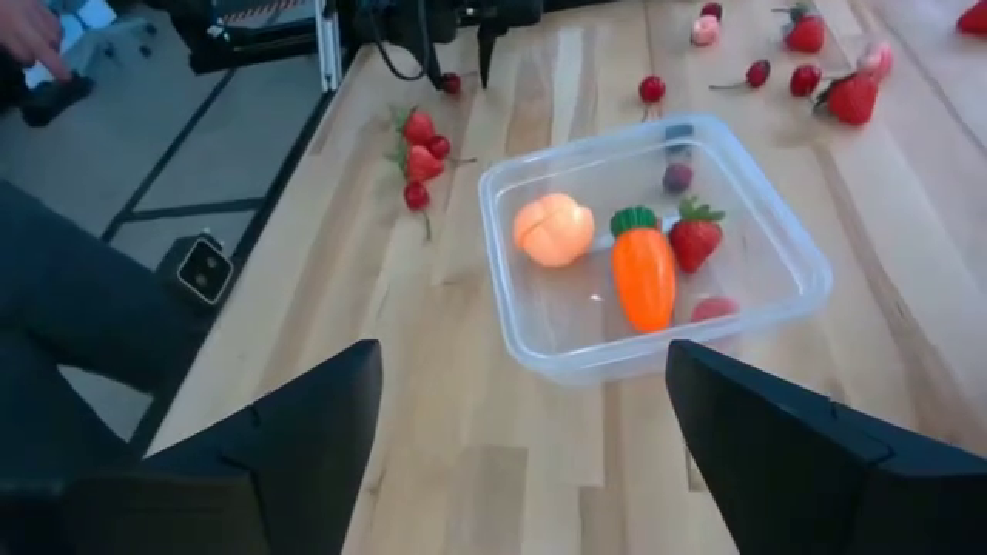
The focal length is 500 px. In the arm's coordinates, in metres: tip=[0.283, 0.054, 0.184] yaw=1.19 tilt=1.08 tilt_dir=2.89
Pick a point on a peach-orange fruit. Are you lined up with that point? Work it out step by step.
Peach-orange fruit: at (554, 230)
Spot straight below the gripper: below the picture
Offset right in the picture ≈ -0.003 m
Offset up in the picture ≈ 0.186 m
Picture right, in the arm's axes = (cos(yaw), sin(yaw)) = (cos(1.19), sin(1.19)) = (0.372, 0.928)
Picture up, in the arm's axes = (-sin(yaw), cos(yaw)) = (-0.928, 0.372)
Move = offset right · picture right + offset up · picture up = -0.003 · (0.372, 0.928) + 0.186 · (-0.928, 0.372) = (-0.174, 0.066) m
Target = tip + move = (0.283, 0.054) + (-0.174, 0.066) = (0.109, 0.120) m
Length of the move = √((-0.174)² + 0.066²) = 0.186 m
Lined up (within 0.02 m)? 0.186 ≥ 0.02, so no
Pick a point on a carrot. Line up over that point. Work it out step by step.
Carrot: at (646, 275)
Spot straight below the gripper: below the picture
Offset right in the picture ≈ 0.049 m
Offset up in the picture ≈ 0.144 m
Picture right, in the arm's axes = (cos(yaw), sin(yaw)) = (cos(1.19), sin(1.19)) = (0.372, 0.928)
Picture up, in the arm's axes = (-sin(yaw), cos(yaw)) = (-0.928, 0.372)
Move = offset right · picture right + offset up · picture up = 0.049 · (0.372, 0.928) + 0.144 · (-0.928, 0.372) = (-0.115, 0.099) m
Target = tip + move = (0.283, 0.054) + (-0.115, 0.099) = (0.168, 0.153) m
Length of the move = √((-0.115)² + 0.099²) = 0.152 m
Lined up before moving (within 0.02 m)? 0.152 ≥ 0.02, so no
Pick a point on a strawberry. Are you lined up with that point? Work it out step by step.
Strawberry: at (694, 238)
Spot straight below the gripper: below the picture
Offset right in the picture ≈ 0.085 m
Offset up in the picture ≈ 0.173 m
Picture right, in the arm's axes = (cos(yaw), sin(yaw)) = (cos(1.19), sin(1.19)) = (0.372, 0.928)
Picture up, in the arm's axes = (-sin(yaw), cos(yaw)) = (-0.928, 0.372)
Move = offset right · picture right + offset up · picture up = 0.085 · (0.372, 0.928) + 0.173 · (-0.928, 0.372) = (-0.129, 0.143) m
Target = tip + move = (0.283, 0.054) + (-0.129, 0.143) = (0.154, 0.197) m
Length of the move = √((-0.129)² + 0.143²) = 0.193 m
Lined up (within 0.02 m)? 0.193 ≥ 0.02, so no
